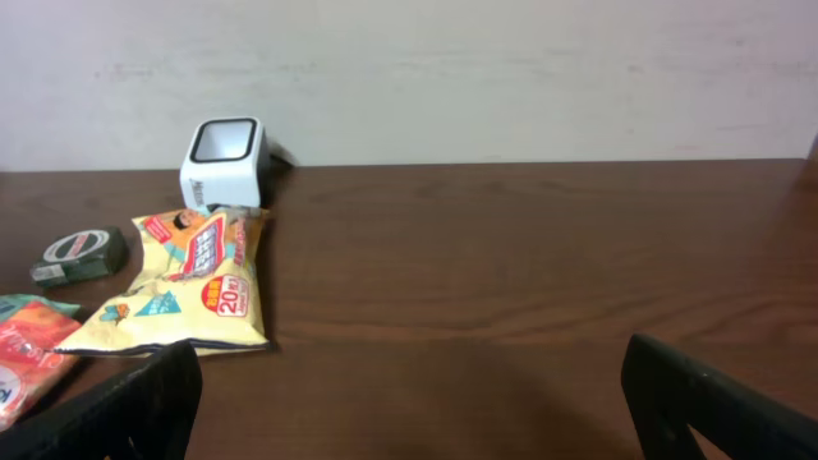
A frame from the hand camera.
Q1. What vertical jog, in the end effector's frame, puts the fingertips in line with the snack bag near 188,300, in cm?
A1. down 10 centimetres

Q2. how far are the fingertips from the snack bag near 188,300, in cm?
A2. 26 centimetres

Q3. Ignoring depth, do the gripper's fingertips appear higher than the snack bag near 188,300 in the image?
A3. no

